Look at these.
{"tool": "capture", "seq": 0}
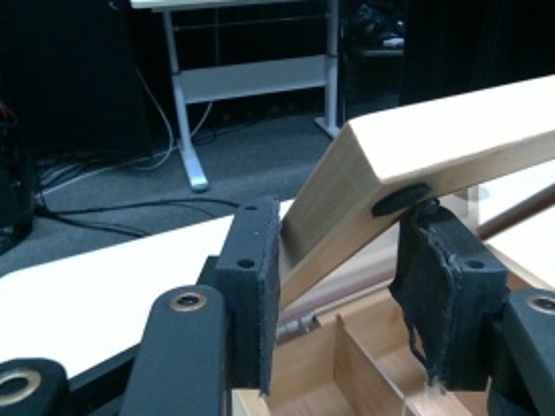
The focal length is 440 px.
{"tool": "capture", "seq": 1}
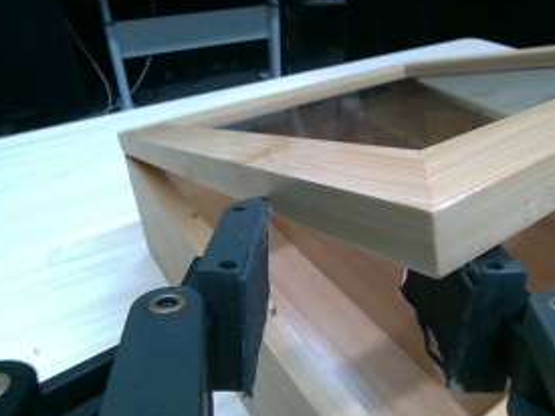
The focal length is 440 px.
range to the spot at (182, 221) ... 0.21 metres
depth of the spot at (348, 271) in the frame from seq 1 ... 0.26 metres
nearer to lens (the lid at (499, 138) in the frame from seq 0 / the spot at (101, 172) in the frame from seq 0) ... The lid at (499, 138) in the frame from seq 0
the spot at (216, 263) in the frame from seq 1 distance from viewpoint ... 0.08 metres
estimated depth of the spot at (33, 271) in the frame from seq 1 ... 0.29 metres
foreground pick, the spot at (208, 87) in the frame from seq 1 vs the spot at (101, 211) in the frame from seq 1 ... The spot at (101, 211) in the frame from seq 1
